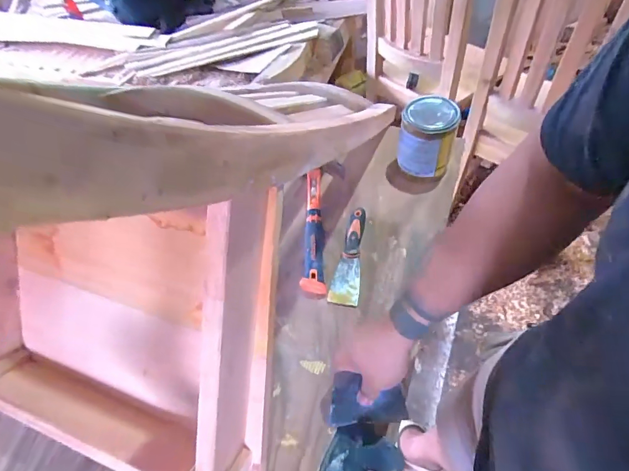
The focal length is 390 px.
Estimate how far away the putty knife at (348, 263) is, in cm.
70.8
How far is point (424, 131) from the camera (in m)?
0.72
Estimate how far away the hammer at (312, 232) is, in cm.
74.2
